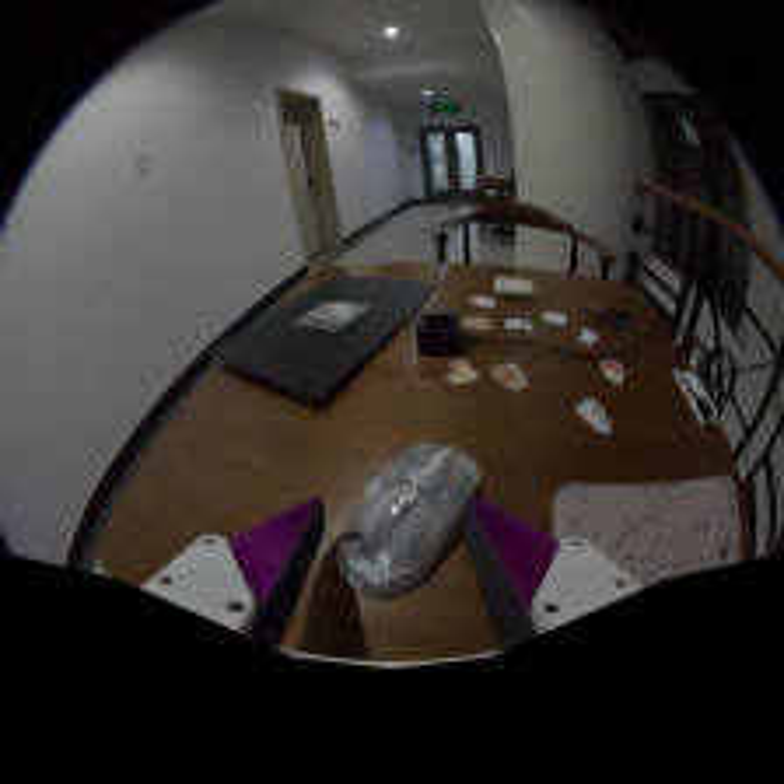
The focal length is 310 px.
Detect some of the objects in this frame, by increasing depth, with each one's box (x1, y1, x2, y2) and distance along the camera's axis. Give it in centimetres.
small sticker: [574, 399, 612, 434]; 26.1 cm
small sticker: [602, 360, 626, 385]; 29.8 cm
small sticker: [490, 364, 528, 392]; 31.3 cm
small sticker: [444, 360, 480, 385]; 32.7 cm
black power adapter: [416, 315, 466, 357]; 34.2 cm
black laptop: [214, 276, 438, 406]; 38.0 cm
white small box: [494, 276, 536, 301]; 45.9 cm
wooden chair: [430, 203, 616, 280]; 106.2 cm

